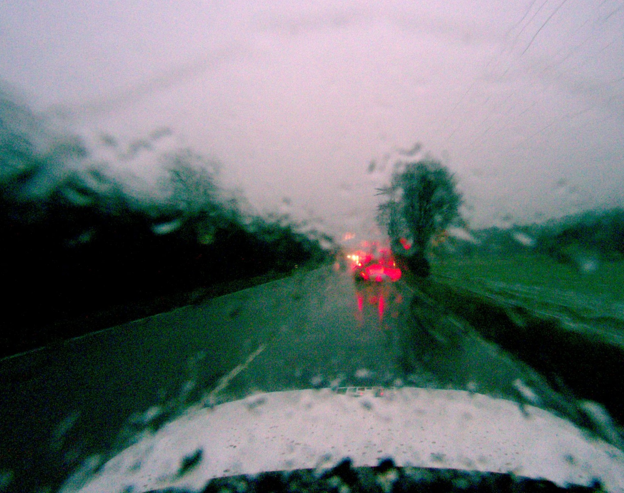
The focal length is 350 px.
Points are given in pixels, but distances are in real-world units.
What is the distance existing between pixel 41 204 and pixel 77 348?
849cm

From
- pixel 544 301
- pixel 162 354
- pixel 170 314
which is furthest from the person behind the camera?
pixel 544 301

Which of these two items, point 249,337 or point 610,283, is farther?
point 610,283

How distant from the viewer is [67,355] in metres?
6.24

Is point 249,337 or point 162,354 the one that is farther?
point 249,337

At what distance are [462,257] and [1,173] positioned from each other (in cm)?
1621

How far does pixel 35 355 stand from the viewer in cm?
636

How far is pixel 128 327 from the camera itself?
28.9ft

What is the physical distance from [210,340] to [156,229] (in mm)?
13871

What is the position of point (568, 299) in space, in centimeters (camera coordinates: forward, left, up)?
(2066, -1687, -340)

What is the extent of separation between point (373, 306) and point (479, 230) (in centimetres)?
671

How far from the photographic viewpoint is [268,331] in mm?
7516

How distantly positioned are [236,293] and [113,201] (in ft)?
23.2

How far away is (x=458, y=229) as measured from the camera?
47.8 feet

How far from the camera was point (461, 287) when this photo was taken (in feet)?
39.3

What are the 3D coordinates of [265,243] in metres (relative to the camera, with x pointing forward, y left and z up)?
(45.08, 5.37, 0.29)

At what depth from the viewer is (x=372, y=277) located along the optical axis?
18062 mm

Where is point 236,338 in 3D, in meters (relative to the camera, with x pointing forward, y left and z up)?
(6.86, 1.36, -1.73)

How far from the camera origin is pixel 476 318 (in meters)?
7.65

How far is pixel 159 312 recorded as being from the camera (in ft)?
35.2

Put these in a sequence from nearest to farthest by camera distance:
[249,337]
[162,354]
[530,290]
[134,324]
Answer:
[162,354] → [249,337] → [134,324] → [530,290]

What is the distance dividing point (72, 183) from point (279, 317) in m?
9.86

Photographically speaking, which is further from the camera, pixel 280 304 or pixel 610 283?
pixel 610 283
